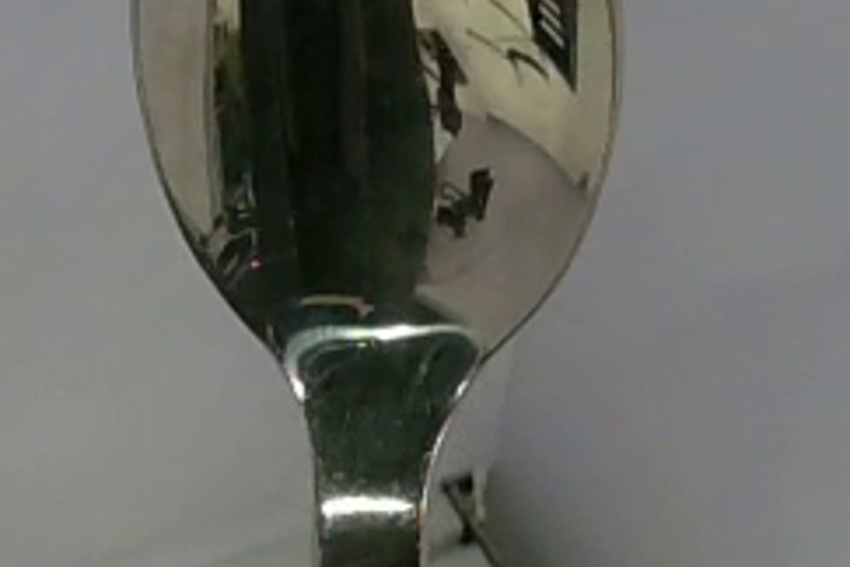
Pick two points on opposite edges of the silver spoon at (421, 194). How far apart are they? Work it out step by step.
True size: about 4.0 cm
Edges: (175, 211), (600, 183)
Apparent size = sqrt((600 - 175)^2 + (211 - 183)^2) = 426 px
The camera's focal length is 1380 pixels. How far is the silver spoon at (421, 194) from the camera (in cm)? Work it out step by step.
Depth = focal length * true size / apparent size = 1380 * 4.0 / 426 = 13.0 cm
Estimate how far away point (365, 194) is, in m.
0.12
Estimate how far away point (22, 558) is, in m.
0.46
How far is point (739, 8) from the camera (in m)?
0.33
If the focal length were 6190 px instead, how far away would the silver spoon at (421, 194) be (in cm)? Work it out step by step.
Depth = focal length * true size / apparent size = 6190 * 4.0 / 426 = 58.1 cm
